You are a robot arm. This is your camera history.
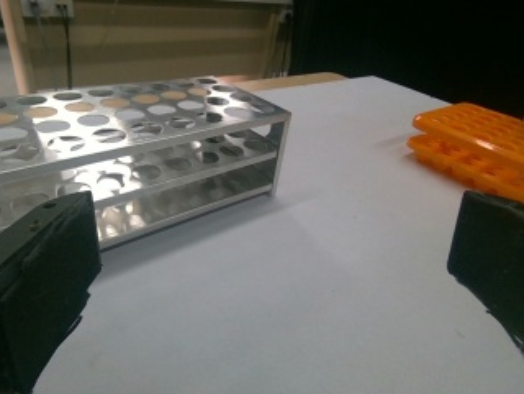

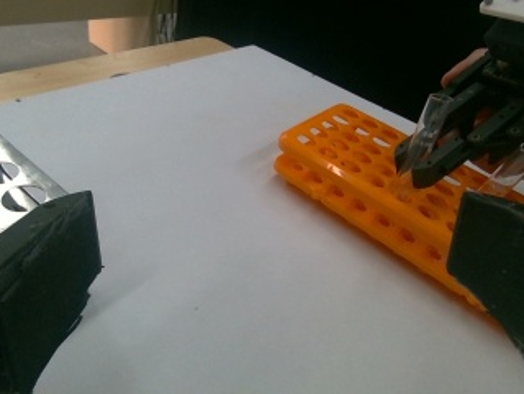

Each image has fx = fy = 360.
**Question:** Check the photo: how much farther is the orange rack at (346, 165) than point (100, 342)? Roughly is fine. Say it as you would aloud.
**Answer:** one hundred sixteen millimetres

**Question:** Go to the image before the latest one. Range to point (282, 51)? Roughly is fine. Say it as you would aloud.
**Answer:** one thousand nine hundred thirty-two millimetres

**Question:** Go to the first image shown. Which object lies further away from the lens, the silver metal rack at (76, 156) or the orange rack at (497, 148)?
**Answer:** the orange rack

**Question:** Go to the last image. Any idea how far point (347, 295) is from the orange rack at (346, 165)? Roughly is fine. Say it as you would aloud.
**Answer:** one hundred eight millimetres

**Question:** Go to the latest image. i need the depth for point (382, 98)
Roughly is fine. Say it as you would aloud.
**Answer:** one thousand one hundred eleven millimetres

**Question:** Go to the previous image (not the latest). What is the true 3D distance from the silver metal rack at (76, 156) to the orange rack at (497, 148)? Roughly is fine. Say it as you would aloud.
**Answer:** three hundred fifty-six millimetres

